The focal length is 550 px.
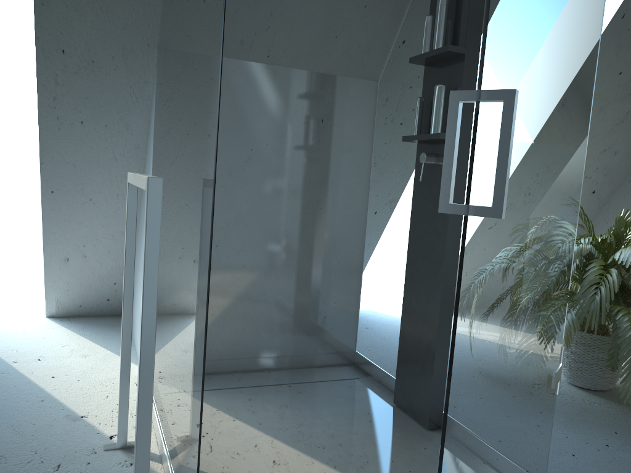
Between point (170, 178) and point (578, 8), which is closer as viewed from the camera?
point (578, 8)

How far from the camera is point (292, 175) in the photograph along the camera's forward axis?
2.47 meters

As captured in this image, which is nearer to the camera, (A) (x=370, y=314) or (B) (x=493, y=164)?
(B) (x=493, y=164)

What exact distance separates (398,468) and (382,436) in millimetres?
224

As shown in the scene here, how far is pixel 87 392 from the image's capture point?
2113 millimetres

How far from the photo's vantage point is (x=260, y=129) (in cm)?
239

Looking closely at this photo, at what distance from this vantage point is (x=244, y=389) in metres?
2.29

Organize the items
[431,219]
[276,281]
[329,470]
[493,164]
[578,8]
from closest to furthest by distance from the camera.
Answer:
[493,164]
[578,8]
[329,470]
[431,219]
[276,281]

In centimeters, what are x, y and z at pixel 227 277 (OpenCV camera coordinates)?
(-39, 18, 241)

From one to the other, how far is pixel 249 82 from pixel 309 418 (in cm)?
140

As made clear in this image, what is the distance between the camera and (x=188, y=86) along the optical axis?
1.44 m

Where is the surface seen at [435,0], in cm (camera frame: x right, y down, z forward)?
(45, -89, 205)

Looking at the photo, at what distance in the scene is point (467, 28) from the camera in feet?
6.14

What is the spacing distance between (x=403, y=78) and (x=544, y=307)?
144cm

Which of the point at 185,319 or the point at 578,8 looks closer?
the point at 578,8

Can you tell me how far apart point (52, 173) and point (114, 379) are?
965 millimetres

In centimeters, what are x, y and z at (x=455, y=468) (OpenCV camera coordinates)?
(19, 31, 74)

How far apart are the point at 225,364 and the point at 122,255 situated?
35.8 inches

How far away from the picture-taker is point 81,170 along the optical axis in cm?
249

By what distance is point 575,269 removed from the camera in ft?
7.97

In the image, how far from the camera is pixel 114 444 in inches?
67.6

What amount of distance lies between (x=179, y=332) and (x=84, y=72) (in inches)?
50.7

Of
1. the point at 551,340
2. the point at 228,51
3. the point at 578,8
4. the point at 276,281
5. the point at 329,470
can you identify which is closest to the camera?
the point at 578,8
